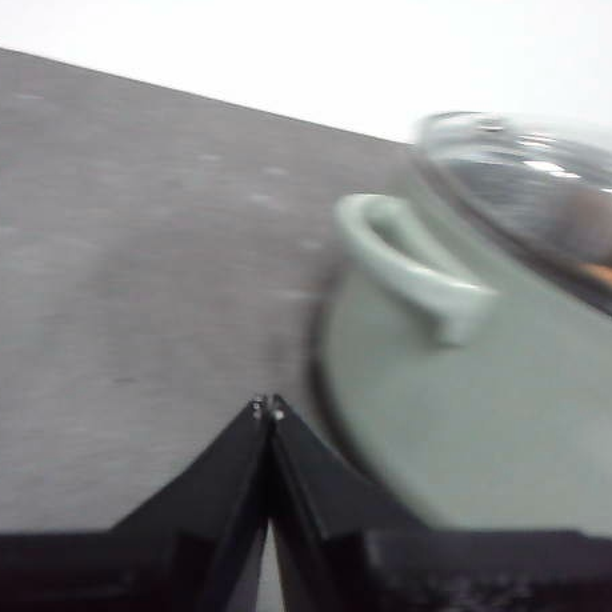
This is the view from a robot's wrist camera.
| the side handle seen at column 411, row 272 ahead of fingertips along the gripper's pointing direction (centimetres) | 9 |
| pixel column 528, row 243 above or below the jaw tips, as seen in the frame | above |
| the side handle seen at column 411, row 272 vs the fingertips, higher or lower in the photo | higher |
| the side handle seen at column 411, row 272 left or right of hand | right |
